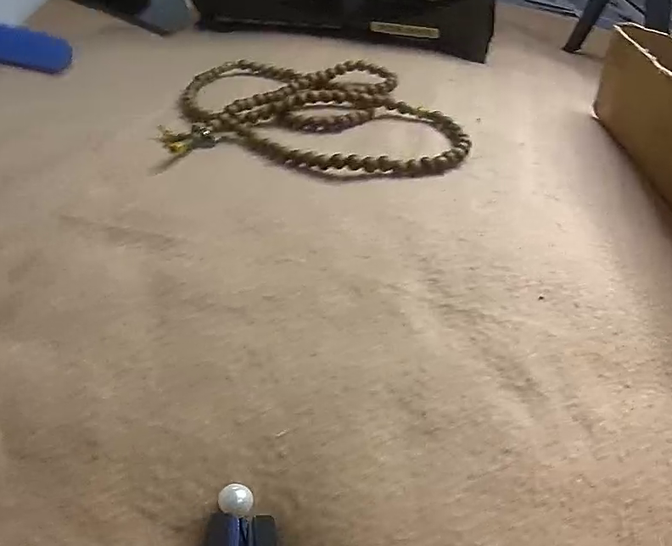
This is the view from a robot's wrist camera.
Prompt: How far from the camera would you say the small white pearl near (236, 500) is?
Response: Approximately 11.2 centimetres.

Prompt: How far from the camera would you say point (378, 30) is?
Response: Approximately 34.8 centimetres.

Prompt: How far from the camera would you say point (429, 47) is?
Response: Approximately 34.9 centimetres.

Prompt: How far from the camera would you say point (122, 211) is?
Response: Approximately 20.0 centimetres.

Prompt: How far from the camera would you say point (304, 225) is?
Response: Approximately 19.0 centimetres.

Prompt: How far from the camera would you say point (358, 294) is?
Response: Approximately 16.5 centimetres.

